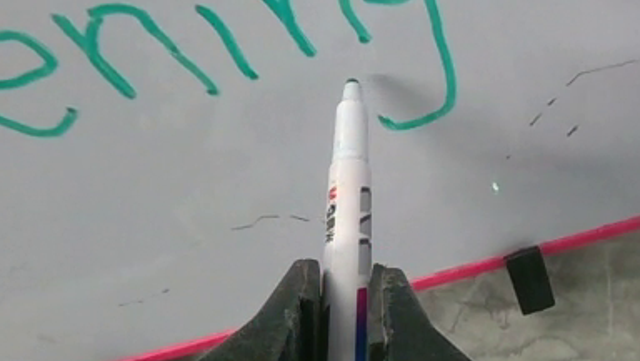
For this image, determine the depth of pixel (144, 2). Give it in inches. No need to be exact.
In camera coordinates, pixel (144, 2) has a depth of 7 in.
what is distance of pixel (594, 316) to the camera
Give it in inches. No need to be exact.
The distance between the lens and pixel (594, 316) is 11 in.
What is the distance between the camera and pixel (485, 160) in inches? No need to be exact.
Relative to the camera, pixel (485, 160) sits at a depth of 8 in.
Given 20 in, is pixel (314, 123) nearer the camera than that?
yes
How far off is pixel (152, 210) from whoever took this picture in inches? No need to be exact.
From the lens, pixel (152, 210) is about 9 in away.
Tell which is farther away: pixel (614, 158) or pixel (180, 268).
Of pixel (614, 158) and pixel (180, 268), the one with the larger depth is pixel (180, 268).
